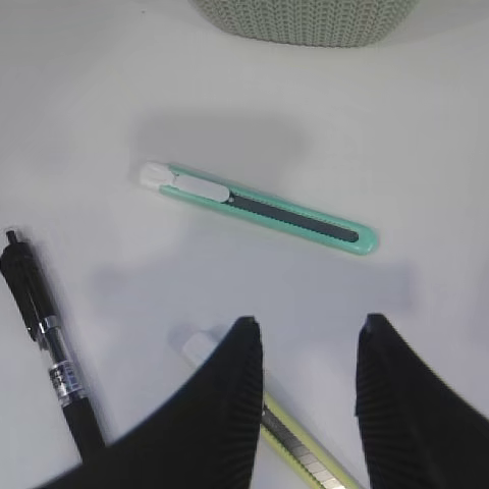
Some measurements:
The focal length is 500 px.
Q1. How far does the TCP still need to travel forward to reach the level of the green knife at <260, 209>? (in cm) Roughly is fine. Leave out the unit.
A1. 14

Q2. Give the horizontal offset in the image from the fingertips to the green knife at <260, 209>. (in cm) Roughly is fine.
A2. left by 2

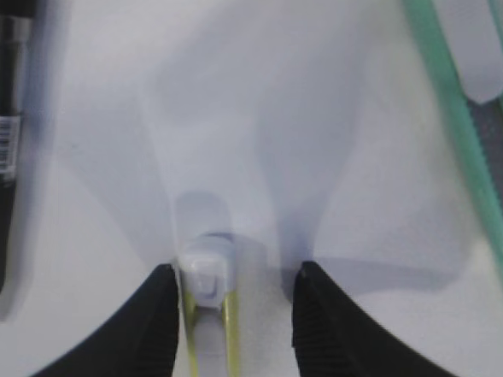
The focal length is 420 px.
Q3. Give the horizontal offset in the image from the fingertips to the teal pen-like stick at <466, 143>. (in cm) Roughly is fine.
A3. right by 5

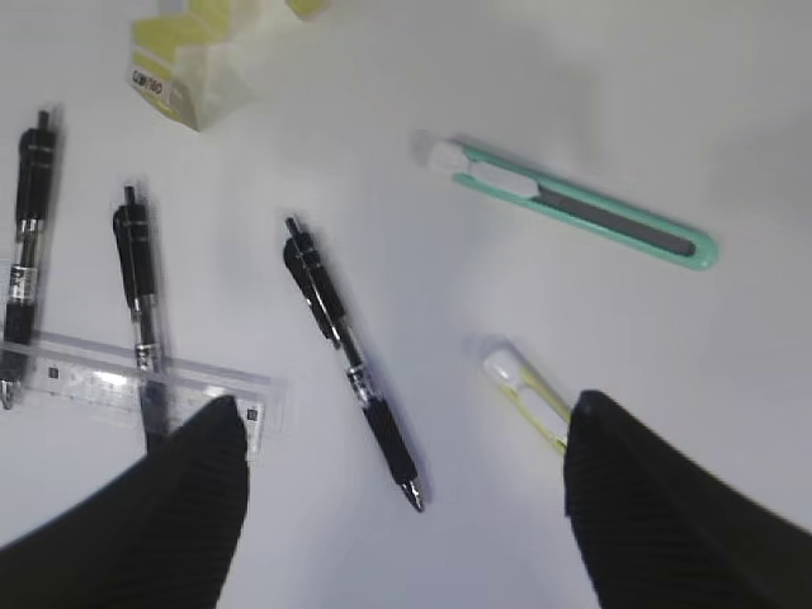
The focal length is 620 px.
Q4. Give the horizontal offset in the image from the fingertips to the yellow knife at <528, 386>. (in cm) Roughly is fine.
A4. right by 6

